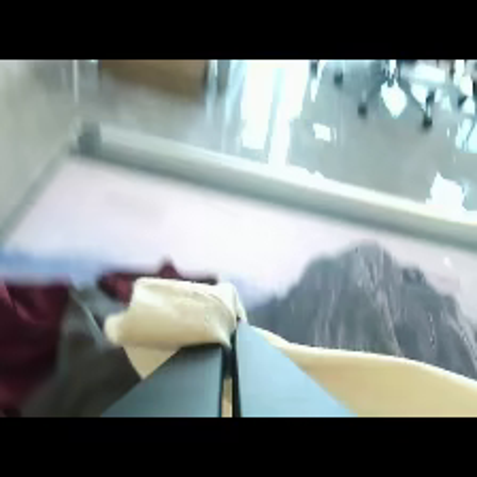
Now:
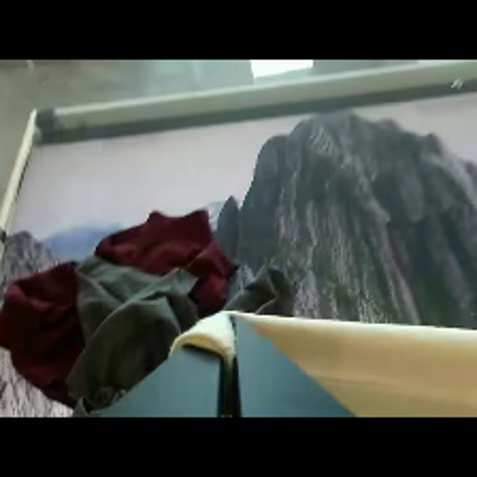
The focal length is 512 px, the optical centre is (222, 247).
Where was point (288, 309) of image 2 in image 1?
hidden
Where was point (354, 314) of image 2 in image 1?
hidden
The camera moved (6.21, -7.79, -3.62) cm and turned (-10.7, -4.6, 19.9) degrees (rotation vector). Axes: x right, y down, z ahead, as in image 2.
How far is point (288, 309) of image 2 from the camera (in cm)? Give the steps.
Same point in image 1: hidden, so can't triangulate
Depth by eye: about 71.8 cm
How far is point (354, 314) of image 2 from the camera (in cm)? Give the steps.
Same point in image 1: hidden, so can't triangulate
Depth by eye: about 70.9 cm
